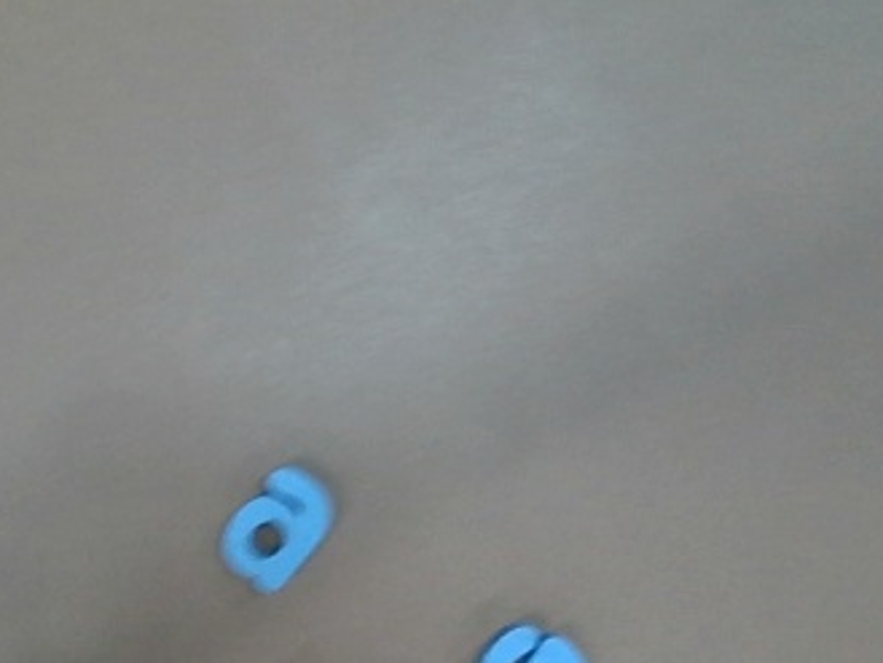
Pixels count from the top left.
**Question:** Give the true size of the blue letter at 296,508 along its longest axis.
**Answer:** Approximately 3.5 centimeters

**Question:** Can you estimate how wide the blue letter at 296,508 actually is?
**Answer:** Approximately 2.4 centimeters

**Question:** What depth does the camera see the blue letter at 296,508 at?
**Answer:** Approximately 29.9 centimeters

